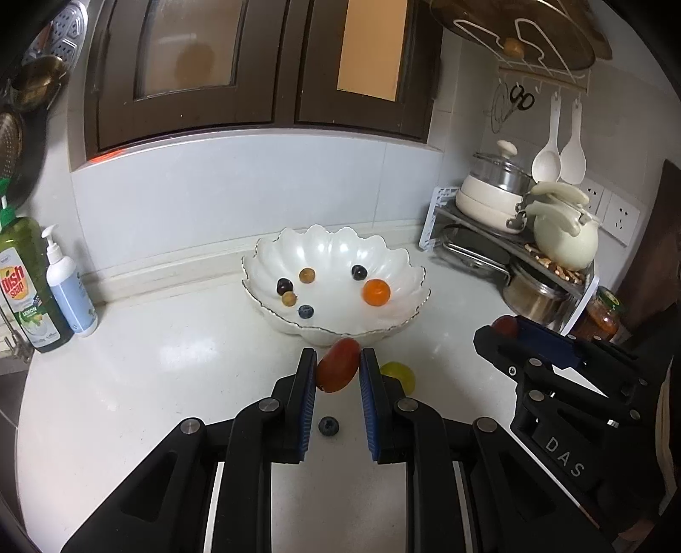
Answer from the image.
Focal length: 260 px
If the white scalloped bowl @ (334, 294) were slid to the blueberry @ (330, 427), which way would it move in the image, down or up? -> down
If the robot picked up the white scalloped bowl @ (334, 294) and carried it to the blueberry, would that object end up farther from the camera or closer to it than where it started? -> closer
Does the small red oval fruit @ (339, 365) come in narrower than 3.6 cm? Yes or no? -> yes
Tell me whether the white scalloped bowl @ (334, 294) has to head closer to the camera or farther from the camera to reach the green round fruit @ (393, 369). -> closer
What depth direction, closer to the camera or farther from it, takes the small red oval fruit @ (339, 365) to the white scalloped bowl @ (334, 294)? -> farther
